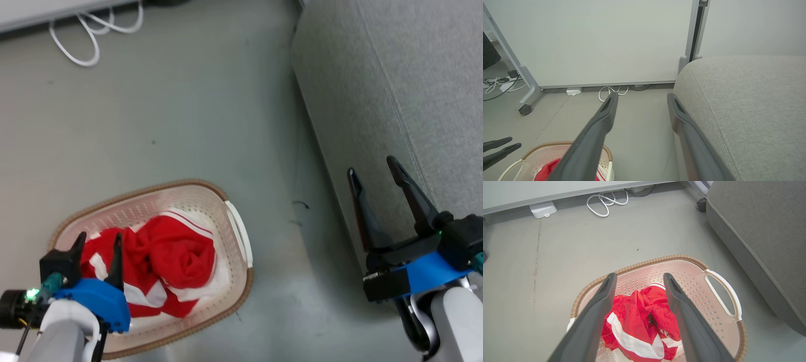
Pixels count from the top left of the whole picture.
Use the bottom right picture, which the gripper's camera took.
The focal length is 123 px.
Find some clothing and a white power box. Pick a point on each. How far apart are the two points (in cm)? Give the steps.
Clothing: pixel (639, 324), depth ≈ 20.4 cm
White power box: pixel (542, 208), depth ≈ 48.3 cm
Difference across the image ≈ 52.9 cm
Depth difference = 48.3 - 20.4 = 27.9 cm
Straight-line distance = √(difference across the image² + depth difference²) = √(52.9² + 27.9²) = 59.8 cm
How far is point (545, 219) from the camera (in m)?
0.497
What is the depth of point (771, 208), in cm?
27.3
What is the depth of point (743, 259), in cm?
38.3
